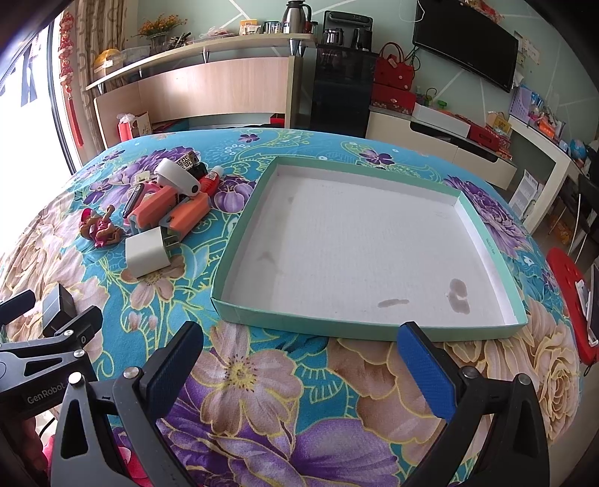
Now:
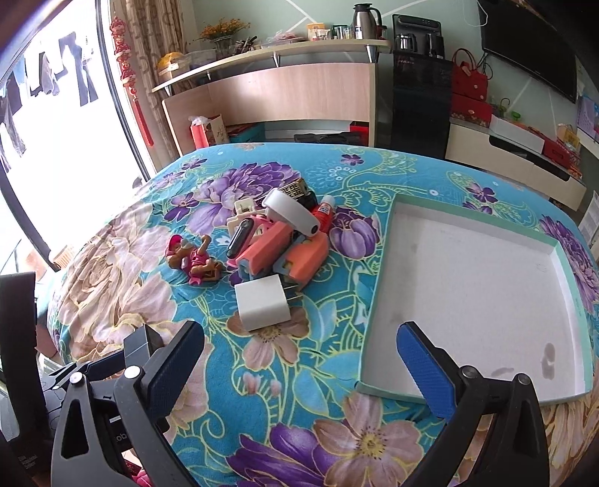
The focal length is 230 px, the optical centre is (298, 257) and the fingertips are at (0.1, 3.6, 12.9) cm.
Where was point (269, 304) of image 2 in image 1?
[148, 249]
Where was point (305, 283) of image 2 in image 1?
[184, 234]
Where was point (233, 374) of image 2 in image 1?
[122, 316]
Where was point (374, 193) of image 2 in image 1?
[262, 162]
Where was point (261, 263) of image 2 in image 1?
[147, 218]
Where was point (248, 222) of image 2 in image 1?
[140, 186]
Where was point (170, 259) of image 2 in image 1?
[81, 228]
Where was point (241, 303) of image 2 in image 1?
[128, 252]
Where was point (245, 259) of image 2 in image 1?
[133, 215]
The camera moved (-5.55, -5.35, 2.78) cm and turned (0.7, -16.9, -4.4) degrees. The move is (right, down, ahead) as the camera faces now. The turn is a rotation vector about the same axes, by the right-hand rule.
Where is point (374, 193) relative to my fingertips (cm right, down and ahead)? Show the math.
Same point in image 1: (262, 162)
Lens distortion: too large to triangulate
Depth: about 31.6 cm
Right of the camera: about 11.1 cm
Down from the camera: about -9.4 cm
From the fingertips = (right, down, depth) - fingertips = (11.1, -9.4, 31.6) - (0.1, 3.6, 12.9) = (11.0, -13.0, 18.7) cm
Between the fingers? no
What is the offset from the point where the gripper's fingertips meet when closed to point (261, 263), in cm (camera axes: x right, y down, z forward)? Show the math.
Same point in image 1: (147, 218)
Lens distortion: too large to triangulate
Depth: about 21.2 cm
Right of the camera = (x - centre x) * depth / focal length = (261 - 298) * 21.2 / 230 = -3.4 cm
Down from the camera = (y - centre y) * depth / focal length = (263 - 257) * 21.2 / 230 = 0.6 cm
From the fingertips = (right, down, depth) - fingertips = (-3.4, 0.6, 21.2) - (0.1, 3.6, 12.9) = (-3.5, -3.0, 8.3) cm
Between the fingers? no
